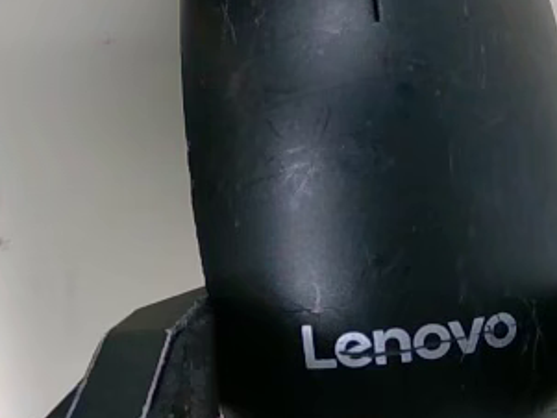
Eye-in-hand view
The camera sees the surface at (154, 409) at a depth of 6.5 centimetres.
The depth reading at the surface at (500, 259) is 8.3 centimetres.
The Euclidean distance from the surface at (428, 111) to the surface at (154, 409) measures 4.7 centimetres.
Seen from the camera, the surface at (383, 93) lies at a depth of 8.7 centimetres.
